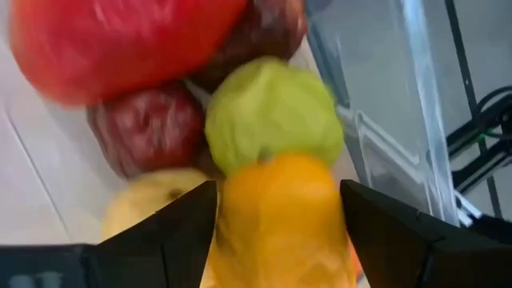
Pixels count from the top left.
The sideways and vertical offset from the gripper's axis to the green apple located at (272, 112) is 4 millimetres left and 32 millimetres up.
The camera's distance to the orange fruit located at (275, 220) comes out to 84 millimetres.
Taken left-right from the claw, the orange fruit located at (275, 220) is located 4 millimetres left.
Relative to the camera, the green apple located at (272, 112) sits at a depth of 110 millimetres.
